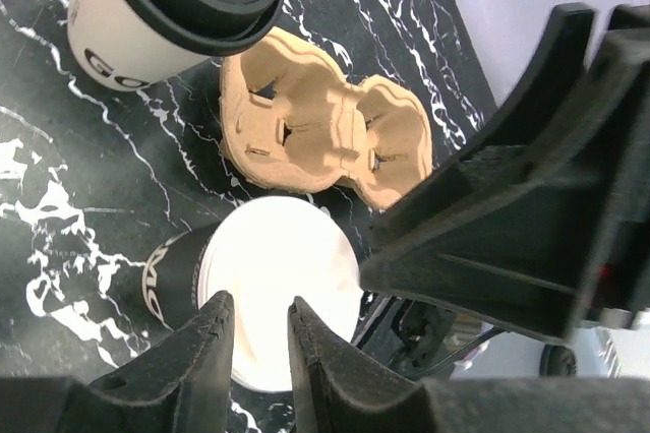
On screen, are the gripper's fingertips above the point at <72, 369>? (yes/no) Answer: Yes.
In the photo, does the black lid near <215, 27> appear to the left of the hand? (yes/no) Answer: Yes
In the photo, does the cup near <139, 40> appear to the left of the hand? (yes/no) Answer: Yes
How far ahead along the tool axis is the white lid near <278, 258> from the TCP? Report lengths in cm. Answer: Approximately 4 cm.
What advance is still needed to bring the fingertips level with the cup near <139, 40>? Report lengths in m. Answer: 0.11 m more.
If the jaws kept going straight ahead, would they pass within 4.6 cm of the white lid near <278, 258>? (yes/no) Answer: Yes
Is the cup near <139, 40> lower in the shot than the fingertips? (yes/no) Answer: No.
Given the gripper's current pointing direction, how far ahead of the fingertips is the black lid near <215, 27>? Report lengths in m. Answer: About 0.11 m.
